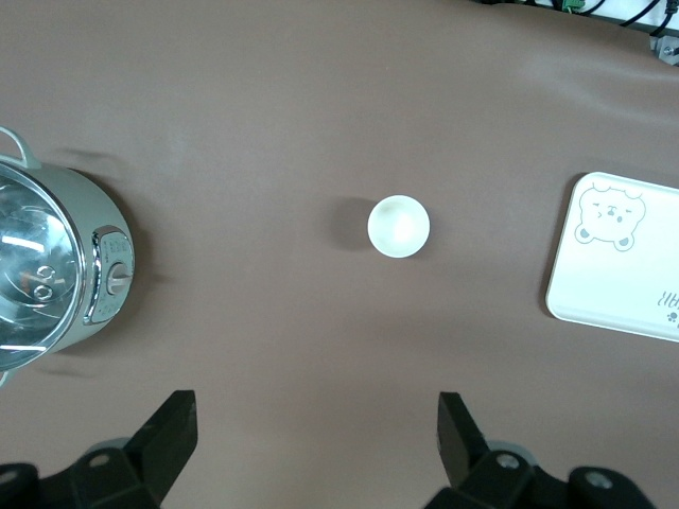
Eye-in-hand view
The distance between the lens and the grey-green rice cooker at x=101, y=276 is 47 cm.
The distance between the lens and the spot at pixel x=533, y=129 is 59 cm.
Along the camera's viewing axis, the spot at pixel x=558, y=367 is 62 cm out.
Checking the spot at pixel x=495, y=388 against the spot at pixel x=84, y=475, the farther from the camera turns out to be the spot at pixel x=495, y=388.
